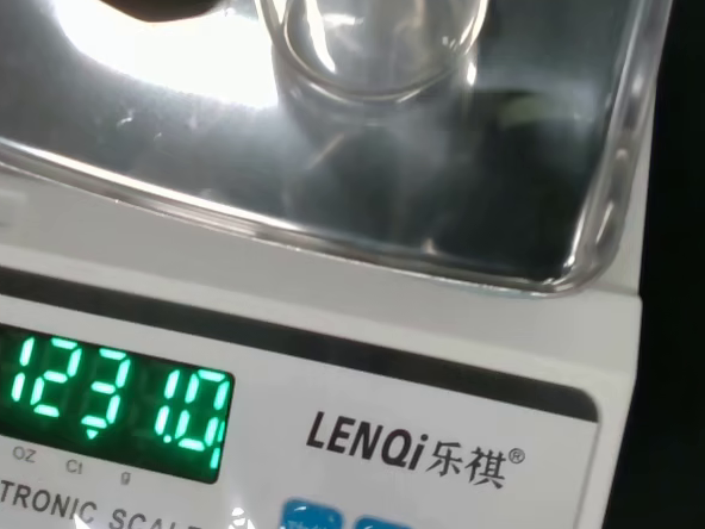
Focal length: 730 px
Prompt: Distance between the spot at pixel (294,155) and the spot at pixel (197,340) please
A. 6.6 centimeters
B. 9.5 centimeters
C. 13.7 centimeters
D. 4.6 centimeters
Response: D.

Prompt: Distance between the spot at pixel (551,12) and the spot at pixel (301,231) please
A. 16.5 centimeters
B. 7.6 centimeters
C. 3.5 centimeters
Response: B.

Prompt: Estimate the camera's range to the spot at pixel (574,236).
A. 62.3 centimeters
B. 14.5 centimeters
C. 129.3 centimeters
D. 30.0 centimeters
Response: B.

